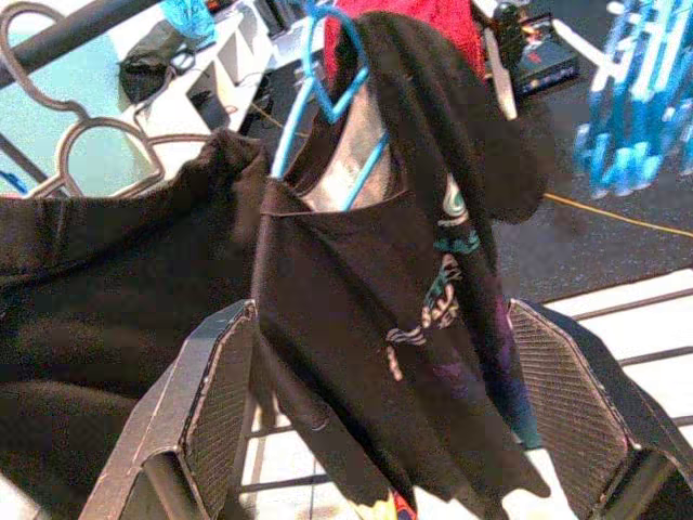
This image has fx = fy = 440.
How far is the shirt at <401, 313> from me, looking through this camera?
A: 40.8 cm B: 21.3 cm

A: 40.8 cm

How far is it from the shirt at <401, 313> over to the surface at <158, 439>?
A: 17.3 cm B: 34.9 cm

B: 34.9 cm

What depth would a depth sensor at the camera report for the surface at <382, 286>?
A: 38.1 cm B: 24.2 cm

A: 38.1 cm

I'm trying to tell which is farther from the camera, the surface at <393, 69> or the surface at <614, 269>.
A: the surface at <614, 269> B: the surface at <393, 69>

A: the surface at <614, 269>

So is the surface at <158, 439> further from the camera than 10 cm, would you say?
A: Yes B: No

B: No

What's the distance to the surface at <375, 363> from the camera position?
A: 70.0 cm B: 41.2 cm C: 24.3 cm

B: 41.2 cm

